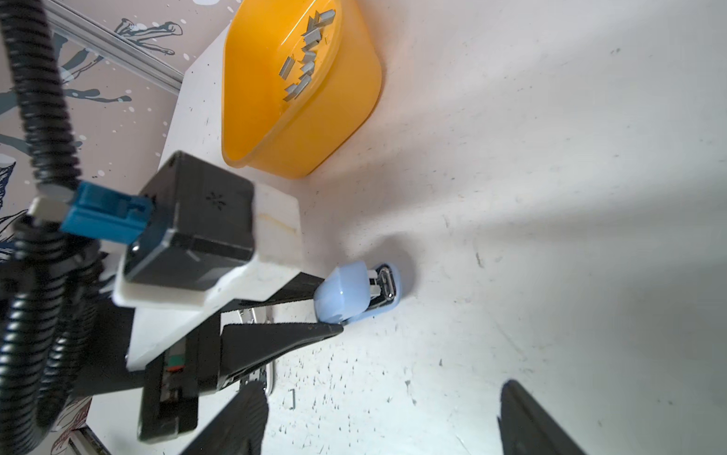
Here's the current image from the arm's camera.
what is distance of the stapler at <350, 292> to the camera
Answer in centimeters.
17.9 cm or so.
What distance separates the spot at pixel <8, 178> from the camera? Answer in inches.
24.1 in from the camera.
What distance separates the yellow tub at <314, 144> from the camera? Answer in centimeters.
I'd estimate 26.8 cm.
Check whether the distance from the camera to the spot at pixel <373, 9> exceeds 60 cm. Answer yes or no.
no
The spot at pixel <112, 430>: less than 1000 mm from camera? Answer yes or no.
yes
